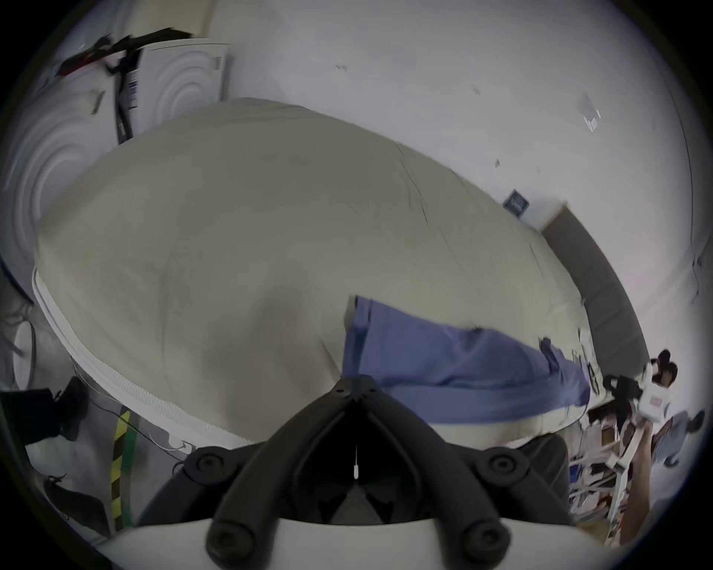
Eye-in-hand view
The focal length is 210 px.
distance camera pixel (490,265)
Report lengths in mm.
450
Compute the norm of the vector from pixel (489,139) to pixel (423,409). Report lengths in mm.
1254
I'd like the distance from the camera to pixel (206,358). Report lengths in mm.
152
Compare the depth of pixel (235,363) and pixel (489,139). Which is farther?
pixel (489,139)
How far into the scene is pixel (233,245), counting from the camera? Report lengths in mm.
226
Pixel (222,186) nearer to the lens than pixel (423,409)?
no
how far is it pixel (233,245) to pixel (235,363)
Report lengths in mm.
142
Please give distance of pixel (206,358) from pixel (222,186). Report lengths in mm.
270
